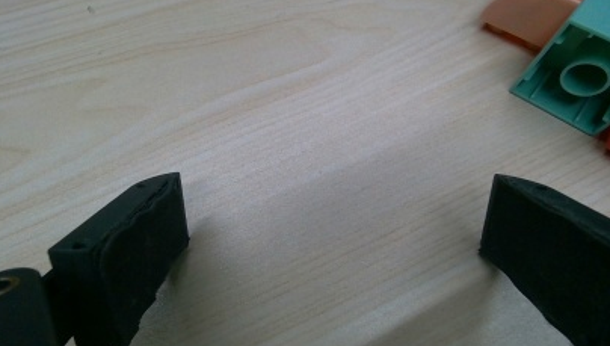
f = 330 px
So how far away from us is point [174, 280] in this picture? About 3.8 inches.
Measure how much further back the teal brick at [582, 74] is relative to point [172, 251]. About 1.1 inches.
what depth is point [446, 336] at About 3.5 inches.
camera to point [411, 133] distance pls About 4.6 inches.
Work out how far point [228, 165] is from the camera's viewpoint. About 4.4 inches.
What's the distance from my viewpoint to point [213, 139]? About 4.6 inches.
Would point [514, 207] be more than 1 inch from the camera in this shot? Yep.
